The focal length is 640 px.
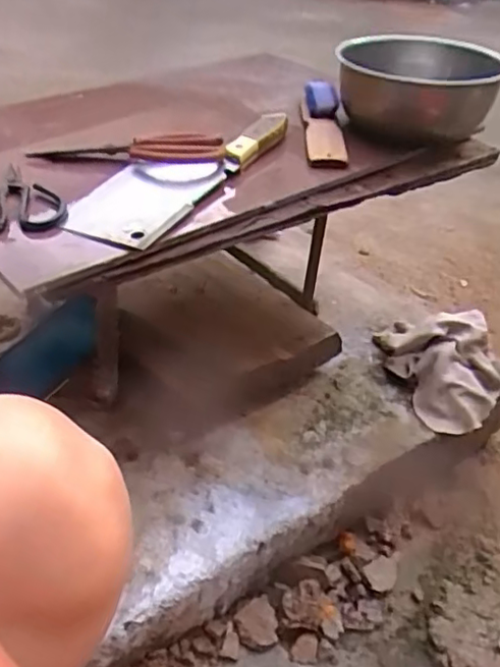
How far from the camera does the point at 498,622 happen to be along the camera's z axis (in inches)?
28.17

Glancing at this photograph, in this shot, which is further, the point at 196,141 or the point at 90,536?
the point at 196,141

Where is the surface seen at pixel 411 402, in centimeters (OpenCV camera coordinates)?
(20.1, 8.6, 80.3)

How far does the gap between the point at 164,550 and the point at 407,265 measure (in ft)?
3.237

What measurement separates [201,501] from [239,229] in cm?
27.6

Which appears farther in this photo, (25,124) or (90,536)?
(25,124)

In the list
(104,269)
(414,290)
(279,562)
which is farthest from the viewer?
(414,290)

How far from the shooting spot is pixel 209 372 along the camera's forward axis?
70.7cm

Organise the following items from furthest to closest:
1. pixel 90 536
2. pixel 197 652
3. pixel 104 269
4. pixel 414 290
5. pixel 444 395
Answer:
pixel 414 290 → pixel 444 395 → pixel 197 652 → pixel 104 269 → pixel 90 536

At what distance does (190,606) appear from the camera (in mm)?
586

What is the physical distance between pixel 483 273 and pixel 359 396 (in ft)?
2.530

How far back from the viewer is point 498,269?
1452 millimetres

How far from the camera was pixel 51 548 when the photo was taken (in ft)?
0.808

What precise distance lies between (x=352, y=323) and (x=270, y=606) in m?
0.427

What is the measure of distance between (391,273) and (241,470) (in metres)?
0.844

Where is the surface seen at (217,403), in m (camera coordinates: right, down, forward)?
(-0.037, 0.078, 0.709)

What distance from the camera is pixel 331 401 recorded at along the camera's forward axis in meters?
0.787

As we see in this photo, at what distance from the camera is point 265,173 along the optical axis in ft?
2.331

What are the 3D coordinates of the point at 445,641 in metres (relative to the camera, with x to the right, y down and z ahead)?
(0.205, 0.323, 0.679)

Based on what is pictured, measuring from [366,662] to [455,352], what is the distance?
378 mm

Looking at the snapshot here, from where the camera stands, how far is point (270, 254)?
3.733 ft

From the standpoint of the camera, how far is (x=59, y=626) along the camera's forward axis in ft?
0.846
